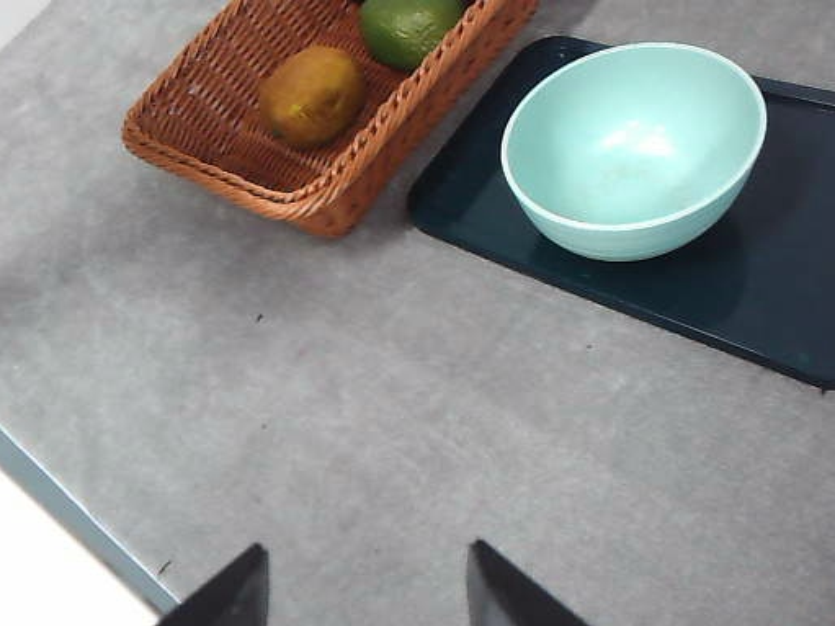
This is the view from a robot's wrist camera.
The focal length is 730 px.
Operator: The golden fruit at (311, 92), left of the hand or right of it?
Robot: left
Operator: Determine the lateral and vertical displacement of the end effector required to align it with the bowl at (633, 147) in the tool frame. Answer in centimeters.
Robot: right by 14.7; up by 4.9
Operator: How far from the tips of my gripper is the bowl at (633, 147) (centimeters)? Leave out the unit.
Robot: 35.9
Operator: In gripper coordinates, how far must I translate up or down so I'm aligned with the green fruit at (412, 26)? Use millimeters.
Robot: up by 116
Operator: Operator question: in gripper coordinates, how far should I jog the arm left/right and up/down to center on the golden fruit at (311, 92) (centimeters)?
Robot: left by 3.3; up by 7.9
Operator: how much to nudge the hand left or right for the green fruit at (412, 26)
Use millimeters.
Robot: right by 30
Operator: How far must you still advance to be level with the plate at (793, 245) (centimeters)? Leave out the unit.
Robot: 25.7
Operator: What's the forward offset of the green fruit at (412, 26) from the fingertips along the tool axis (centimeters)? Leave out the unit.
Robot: 40.1
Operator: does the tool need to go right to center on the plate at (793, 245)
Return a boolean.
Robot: true
